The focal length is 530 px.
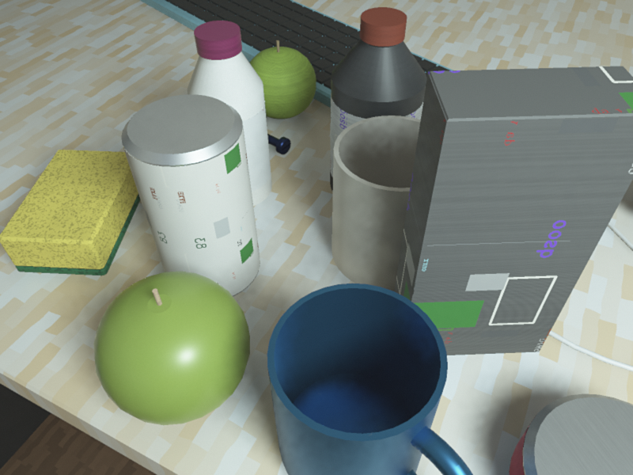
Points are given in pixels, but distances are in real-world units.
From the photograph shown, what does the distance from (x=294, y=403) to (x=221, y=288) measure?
7.8cm

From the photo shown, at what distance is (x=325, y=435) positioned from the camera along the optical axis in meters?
0.204

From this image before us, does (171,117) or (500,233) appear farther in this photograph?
(171,117)

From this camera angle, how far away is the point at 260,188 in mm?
415

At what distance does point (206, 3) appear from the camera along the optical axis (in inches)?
26.03

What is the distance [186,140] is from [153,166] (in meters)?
0.022

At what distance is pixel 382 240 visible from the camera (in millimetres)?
324

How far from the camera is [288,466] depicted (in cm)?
26.4

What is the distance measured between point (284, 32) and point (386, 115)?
30.1cm

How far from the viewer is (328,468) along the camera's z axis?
0.741ft

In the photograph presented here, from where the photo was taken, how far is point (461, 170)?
0.219 meters

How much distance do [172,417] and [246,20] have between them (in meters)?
0.503

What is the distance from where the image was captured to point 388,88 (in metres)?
0.346

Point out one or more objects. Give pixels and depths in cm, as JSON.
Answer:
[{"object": "box", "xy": [511, 198], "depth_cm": 23.1}, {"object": "sponge", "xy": [73, 214], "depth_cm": 36.4}, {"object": "can", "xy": [195, 187], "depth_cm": 28.0}]

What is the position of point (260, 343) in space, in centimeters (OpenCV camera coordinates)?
(-3.5, 6.7, 33.1)

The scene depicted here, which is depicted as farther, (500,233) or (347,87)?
(347,87)

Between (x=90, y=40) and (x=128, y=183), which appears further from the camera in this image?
(x=90, y=40)

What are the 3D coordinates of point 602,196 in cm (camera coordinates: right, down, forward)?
(12.7, -1.8, 23.3)
